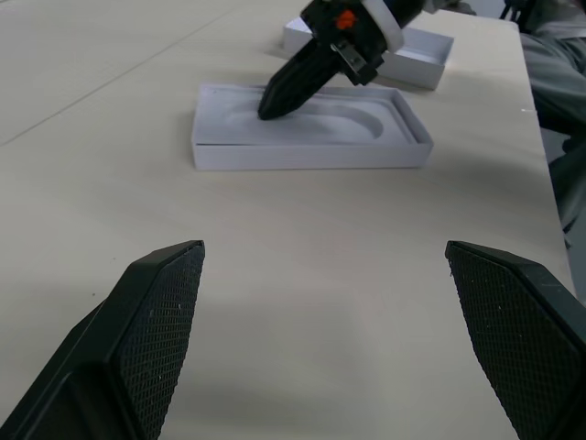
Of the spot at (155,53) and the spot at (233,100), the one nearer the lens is the spot at (233,100).
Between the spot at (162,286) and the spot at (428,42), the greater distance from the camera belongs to the spot at (428,42).
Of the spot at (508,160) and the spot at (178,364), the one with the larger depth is the spot at (508,160).
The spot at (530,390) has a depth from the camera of 7 centimetres.
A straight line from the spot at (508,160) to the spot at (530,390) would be 27 centimetres long.
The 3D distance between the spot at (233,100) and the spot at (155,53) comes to 13 centimetres.
